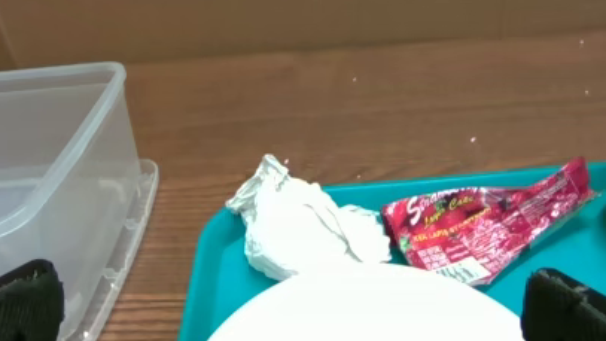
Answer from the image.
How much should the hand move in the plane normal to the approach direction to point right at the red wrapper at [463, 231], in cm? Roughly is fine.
In gripper coordinates, pointing the fingers straight at the red wrapper at [463, 231] calls for a shift of 11 centimeters to the right and 13 centimeters down.
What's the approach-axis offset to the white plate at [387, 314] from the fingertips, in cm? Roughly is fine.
That'd be 11 centimeters.
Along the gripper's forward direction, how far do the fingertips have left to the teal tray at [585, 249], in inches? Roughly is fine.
6 inches in the pointing direction.
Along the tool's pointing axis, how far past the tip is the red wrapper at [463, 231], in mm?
Approximately 170 millimeters.
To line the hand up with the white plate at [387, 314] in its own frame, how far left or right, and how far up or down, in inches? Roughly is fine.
Shift 2 inches to the right and 5 inches down.
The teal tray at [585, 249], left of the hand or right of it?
Right, no doubt.
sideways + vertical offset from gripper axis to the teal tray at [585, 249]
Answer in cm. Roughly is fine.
The in-plane displacement from the gripper axis to the teal tray at [585, 249] amounts to 18 centimeters to the right and 13 centimeters down.
